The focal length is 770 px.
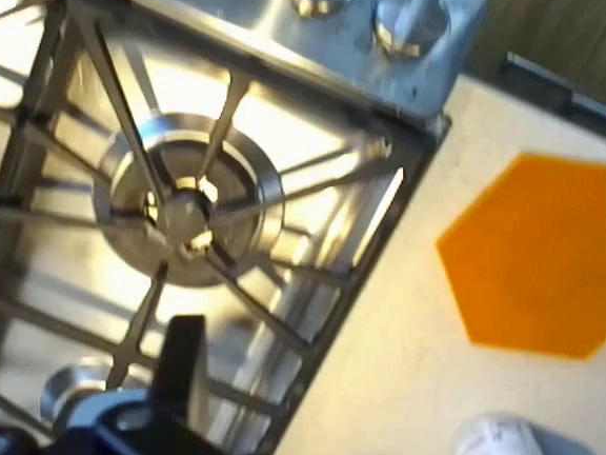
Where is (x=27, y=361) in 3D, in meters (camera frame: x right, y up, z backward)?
(-0.244, -0.119, -0.669)

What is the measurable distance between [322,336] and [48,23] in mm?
309

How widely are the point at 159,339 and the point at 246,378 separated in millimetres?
84

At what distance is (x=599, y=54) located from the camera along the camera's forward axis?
5.181ft

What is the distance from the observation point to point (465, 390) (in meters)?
0.665

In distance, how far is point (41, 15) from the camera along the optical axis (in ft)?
1.790

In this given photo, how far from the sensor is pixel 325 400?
673 mm

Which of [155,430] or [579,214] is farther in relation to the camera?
[579,214]

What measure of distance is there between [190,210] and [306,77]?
134mm

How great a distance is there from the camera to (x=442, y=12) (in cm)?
55.9

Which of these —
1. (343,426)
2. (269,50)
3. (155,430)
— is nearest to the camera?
(155,430)

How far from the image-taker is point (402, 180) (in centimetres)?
56.5

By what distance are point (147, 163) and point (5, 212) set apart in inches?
4.74

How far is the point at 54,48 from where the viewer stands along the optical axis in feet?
1.805

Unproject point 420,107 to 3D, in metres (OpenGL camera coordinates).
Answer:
(0.082, 0.084, -0.556)

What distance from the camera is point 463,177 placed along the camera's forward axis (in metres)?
0.600

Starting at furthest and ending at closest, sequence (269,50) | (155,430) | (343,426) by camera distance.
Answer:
(343,426) → (269,50) → (155,430)

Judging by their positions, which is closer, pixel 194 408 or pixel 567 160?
pixel 194 408

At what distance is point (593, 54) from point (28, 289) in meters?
1.297

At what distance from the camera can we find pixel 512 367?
2.156ft

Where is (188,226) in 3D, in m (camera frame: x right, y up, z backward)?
(-0.089, 0.000, -0.596)

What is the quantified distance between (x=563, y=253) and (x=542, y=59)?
106.2 cm
